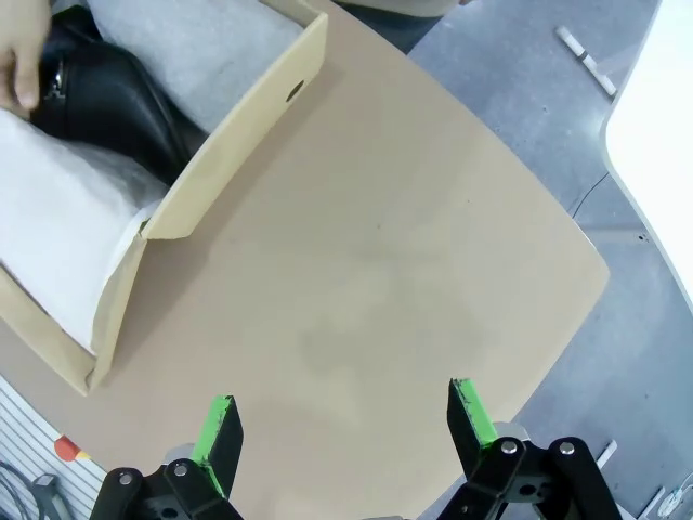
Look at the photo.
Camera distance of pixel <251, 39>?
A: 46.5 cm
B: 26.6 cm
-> B
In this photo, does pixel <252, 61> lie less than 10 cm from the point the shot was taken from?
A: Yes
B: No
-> B
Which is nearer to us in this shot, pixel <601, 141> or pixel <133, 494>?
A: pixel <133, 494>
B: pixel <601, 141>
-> A
